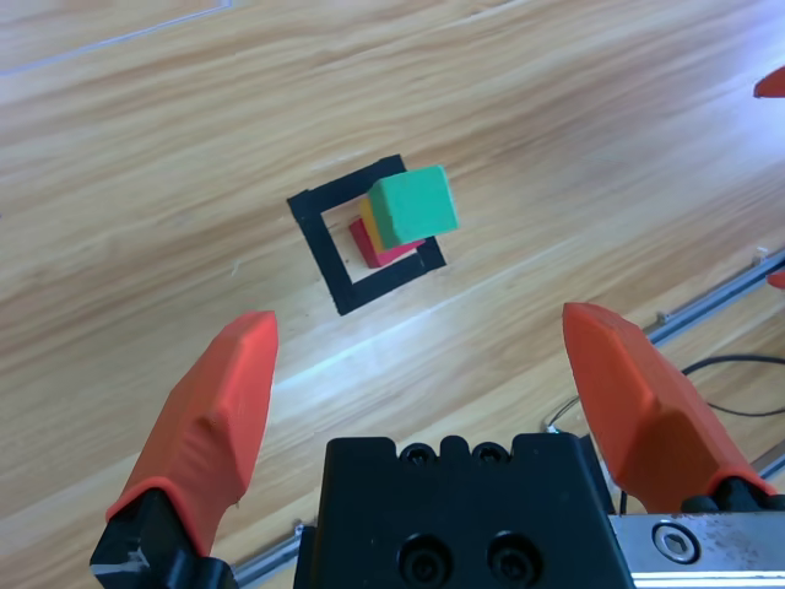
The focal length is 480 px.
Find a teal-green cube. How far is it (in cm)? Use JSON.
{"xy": [412, 205], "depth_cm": 30.3}
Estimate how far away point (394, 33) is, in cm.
40.4
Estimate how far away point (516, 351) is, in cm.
43.4
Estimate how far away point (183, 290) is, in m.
0.36
